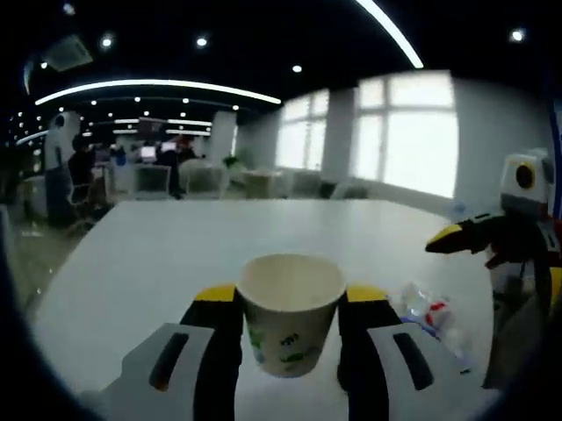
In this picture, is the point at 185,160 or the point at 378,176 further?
the point at 378,176

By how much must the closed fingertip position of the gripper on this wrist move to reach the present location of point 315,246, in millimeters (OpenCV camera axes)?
(82, 66, 409)

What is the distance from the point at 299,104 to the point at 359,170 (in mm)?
2310

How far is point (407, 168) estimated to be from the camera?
211.2 cm

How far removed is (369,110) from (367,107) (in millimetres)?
78

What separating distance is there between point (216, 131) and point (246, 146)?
1.162m

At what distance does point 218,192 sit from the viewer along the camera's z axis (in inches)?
83.58

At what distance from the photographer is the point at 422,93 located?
5.647 ft

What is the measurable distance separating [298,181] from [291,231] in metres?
2.056

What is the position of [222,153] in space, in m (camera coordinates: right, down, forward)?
(-2.034, -1.612, 5.355)

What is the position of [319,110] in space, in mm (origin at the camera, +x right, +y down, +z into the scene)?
(631, -1978, 3448)

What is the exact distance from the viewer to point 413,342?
0.144 feet

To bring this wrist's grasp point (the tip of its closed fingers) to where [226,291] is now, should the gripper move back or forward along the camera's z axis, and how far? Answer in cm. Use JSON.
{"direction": "back", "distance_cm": 3.2}

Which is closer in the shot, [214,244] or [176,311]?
[176,311]

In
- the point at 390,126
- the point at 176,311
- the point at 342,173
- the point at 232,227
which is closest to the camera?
the point at 176,311

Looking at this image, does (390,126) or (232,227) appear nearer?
(232,227)

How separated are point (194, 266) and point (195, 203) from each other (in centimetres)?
58.1

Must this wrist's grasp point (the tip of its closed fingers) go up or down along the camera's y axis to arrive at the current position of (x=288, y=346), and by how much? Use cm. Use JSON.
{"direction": "down", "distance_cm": 2.8}

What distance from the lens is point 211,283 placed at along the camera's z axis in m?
0.297

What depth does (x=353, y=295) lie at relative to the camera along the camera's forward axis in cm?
8.7

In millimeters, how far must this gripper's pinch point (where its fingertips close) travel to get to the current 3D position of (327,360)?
155

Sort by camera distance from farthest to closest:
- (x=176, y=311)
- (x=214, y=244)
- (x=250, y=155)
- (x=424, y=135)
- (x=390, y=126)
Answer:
(x=250, y=155) → (x=390, y=126) → (x=424, y=135) → (x=214, y=244) → (x=176, y=311)

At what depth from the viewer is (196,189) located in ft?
6.262

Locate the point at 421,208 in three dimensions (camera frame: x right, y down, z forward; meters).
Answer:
(1.710, 0.028, 1.970)

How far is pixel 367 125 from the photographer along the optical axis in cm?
259.6

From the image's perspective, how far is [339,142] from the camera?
3081mm

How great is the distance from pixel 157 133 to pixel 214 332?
11.172ft
